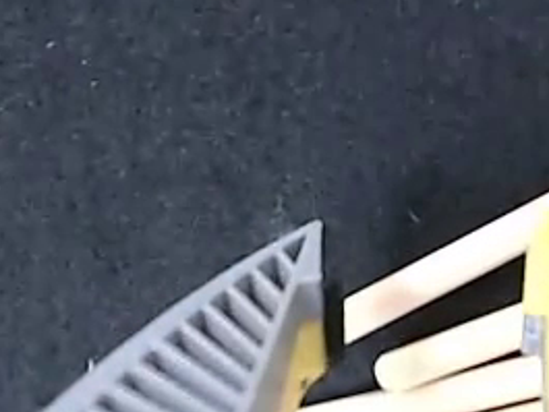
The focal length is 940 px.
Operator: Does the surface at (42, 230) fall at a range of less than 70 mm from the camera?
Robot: Nope.
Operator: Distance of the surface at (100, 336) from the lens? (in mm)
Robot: 147 mm.
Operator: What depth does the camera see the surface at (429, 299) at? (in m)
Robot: 0.132 m.
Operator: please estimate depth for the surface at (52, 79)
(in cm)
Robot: 14.5 cm.
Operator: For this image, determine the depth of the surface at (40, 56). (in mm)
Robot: 145 mm.
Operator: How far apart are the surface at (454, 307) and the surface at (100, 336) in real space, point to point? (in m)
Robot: 0.053 m.
